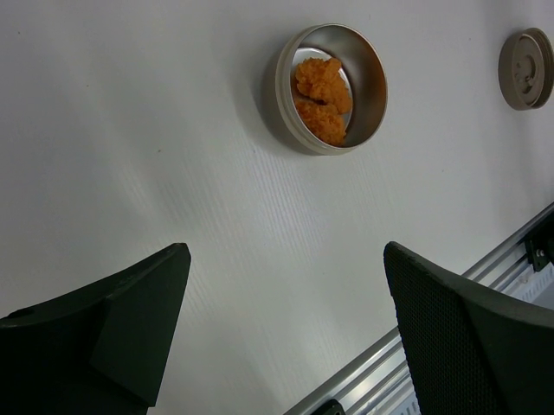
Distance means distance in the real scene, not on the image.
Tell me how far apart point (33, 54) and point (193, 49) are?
116mm

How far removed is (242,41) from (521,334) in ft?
1.030

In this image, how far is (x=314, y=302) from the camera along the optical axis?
36.6cm

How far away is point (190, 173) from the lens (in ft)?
0.969

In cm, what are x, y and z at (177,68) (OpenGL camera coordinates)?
(-8.8, 11.8, -28.4)

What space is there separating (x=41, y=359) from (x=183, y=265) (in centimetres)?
8.1

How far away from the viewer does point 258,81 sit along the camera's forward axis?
31.8cm

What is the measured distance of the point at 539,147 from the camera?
1.814ft

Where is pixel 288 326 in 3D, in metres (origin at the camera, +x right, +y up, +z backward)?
(0.008, -0.124, -0.353)

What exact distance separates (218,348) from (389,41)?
0.382 m

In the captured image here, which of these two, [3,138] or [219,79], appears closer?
[3,138]

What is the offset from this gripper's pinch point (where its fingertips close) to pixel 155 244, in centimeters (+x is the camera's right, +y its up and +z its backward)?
(-10.8, -1.2, -13.7)

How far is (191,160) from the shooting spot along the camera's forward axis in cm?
29.5

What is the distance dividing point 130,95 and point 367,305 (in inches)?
13.08

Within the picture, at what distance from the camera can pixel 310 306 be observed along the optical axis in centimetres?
36.4

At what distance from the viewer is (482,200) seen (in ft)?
1.612

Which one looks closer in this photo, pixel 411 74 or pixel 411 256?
pixel 411 256

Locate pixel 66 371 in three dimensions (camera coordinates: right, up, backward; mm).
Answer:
(-44, -34, -69)

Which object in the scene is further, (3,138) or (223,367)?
(223,367)

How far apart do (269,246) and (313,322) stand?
103mm

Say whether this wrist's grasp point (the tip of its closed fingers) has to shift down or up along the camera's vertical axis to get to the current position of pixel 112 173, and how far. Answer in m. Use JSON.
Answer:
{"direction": "up", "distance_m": 0.047}

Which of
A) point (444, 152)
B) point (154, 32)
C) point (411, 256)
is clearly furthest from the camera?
point (444, 152)

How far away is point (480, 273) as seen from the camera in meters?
0.502

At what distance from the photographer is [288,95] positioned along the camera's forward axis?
0.915 feet

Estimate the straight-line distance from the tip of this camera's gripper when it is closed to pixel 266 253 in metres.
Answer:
0.188

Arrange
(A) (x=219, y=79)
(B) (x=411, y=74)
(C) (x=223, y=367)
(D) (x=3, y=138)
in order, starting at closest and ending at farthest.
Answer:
(D) (x=3, y=138) → (A) (x=219, y=79) → (C) (x=223, y=367) → (B) (x=411, y=74)

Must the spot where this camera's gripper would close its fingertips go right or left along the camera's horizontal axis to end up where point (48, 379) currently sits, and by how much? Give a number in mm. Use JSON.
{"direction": "left", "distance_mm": 46}
